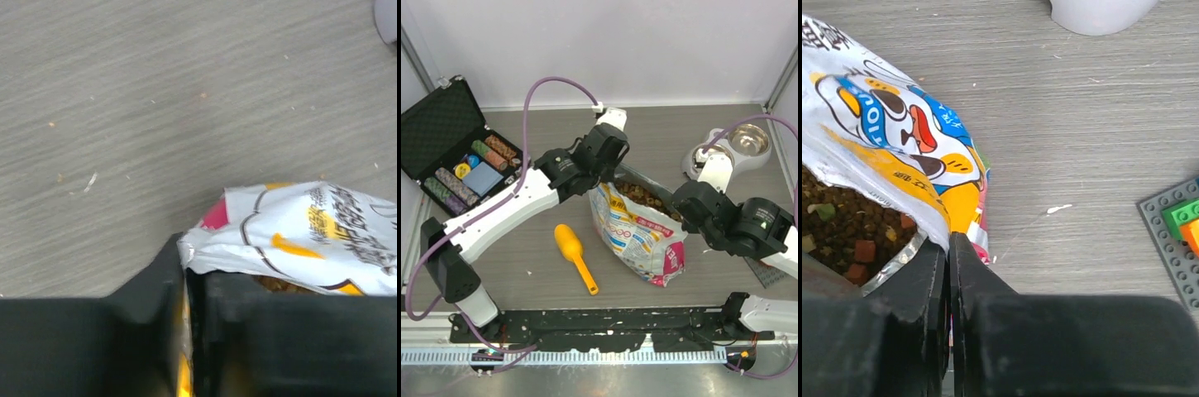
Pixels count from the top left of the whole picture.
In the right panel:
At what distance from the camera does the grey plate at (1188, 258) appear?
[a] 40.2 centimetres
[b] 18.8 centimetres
[a] 40.2 centimetres

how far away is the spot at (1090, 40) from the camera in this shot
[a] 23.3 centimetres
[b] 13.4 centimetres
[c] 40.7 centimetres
[c] 40.7 centimetres

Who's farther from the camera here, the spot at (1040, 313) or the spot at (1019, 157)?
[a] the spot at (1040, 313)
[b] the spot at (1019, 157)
[b] the spot at (1019, 157)

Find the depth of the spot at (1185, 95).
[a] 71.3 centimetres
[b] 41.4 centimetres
[b] 41.4 centimetres

